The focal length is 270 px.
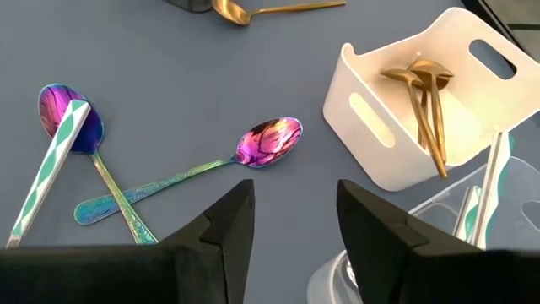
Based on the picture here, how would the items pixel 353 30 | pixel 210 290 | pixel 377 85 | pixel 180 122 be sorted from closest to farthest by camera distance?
pixel 210 290 < pixel 180 122 < pixel 377 85 < pixel 353 30

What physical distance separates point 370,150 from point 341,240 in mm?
89

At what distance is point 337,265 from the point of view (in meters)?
0.228

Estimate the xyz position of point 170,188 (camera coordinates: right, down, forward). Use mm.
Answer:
(-88, 32, 242)

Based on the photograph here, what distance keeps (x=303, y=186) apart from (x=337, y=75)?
0.109 meters

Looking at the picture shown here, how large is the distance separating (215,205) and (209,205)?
165 mm

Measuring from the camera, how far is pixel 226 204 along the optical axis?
8.2 cm

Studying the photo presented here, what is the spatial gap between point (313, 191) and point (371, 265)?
0.600ft

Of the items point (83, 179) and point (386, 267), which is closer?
point (386, 267)

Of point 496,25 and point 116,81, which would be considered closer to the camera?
point 116,81

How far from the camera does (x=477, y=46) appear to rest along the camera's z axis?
42.1cm

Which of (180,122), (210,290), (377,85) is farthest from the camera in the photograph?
(377,85)

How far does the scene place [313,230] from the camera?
0.242m

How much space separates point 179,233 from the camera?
0.065m

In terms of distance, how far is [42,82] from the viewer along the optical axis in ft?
0.909

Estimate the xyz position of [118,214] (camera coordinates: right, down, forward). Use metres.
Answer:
(-0.125, 0.051, 0.225)

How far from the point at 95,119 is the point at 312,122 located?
0.215 m

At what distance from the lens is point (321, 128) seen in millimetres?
298

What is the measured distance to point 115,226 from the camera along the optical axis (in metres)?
0.220

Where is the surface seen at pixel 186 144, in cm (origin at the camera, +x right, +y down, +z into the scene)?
(-8.1, -0.8, 26.5)

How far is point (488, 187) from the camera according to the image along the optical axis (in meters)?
0.192

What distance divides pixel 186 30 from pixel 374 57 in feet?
0.758

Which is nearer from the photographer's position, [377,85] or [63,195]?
[63,195]
